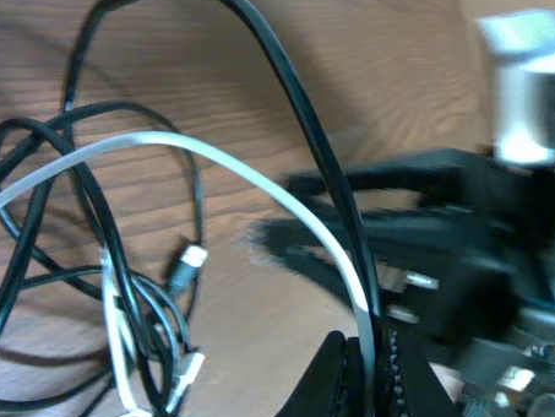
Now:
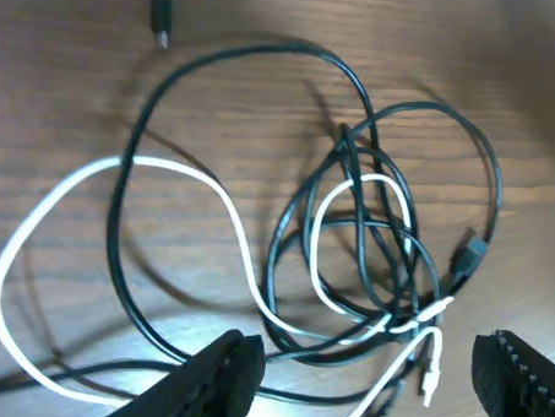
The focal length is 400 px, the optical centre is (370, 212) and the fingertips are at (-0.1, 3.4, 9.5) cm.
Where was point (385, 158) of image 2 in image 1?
[91, 189]
